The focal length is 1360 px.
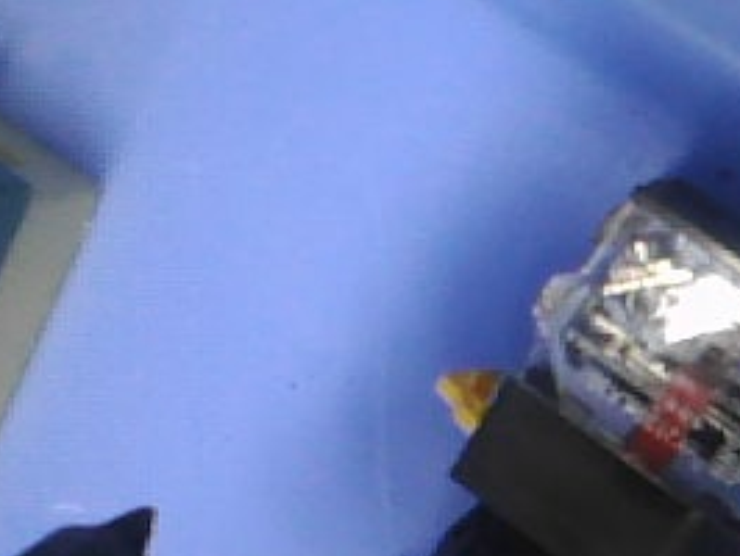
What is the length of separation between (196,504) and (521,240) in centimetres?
6.3

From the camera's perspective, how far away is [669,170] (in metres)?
0.164

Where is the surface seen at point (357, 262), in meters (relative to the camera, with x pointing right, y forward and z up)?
(-0.002, 0.183, 0.002)

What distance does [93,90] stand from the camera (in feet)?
0.646

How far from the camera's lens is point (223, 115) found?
18.9cm

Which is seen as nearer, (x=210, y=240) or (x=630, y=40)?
(x=630, y=40)

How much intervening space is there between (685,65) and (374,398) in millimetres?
64

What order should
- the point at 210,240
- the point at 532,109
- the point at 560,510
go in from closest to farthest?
1. the point at 560,510
2. the point at 532,109
3. the point at 210,240

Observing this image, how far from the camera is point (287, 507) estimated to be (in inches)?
7.61

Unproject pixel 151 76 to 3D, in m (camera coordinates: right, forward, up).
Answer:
(-0.029, 0.193, 0.028)

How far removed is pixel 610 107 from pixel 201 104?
57mm

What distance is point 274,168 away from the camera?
187 millimetres

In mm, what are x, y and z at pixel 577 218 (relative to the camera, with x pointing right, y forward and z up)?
(26, 170, 8)

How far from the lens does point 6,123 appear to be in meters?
0.197

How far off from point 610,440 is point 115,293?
3.27 inches

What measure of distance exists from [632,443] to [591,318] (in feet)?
0.046

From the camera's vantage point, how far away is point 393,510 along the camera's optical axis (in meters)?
0.187

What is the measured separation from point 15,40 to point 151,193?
29mm

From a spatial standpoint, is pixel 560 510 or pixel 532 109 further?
pixel 532 109

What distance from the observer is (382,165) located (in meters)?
0.180

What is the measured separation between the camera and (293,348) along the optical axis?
0.189 m

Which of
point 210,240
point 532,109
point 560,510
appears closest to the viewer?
point 560,510
